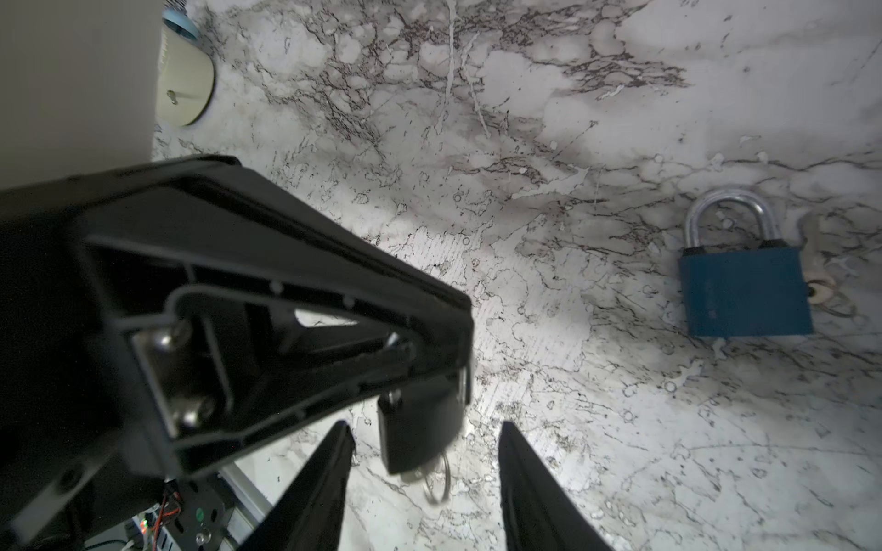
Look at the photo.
Prompt: To push the padlock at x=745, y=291 off the nearer of the photo's left and right edges, which side of it do I poke, right or left?
Response: left

Prompt: When the gripper slides sideways to push the padlock, which side of the gripper trails, left or right, from the camera's view?
Response: left

Prompt: Someone who gets it wrong says the silver shackle is on which side of the gripper in the camera view, right or left?
Response: left

Prompt: In a y-up frame laid over the photo, is the y component of the offset vector from the padlock toward the silver shackle positive or negative?
Response: positive

Prompt: If you push the silver shackle toward the centre of the photo, on which side of it are you, left or right?
Response: right

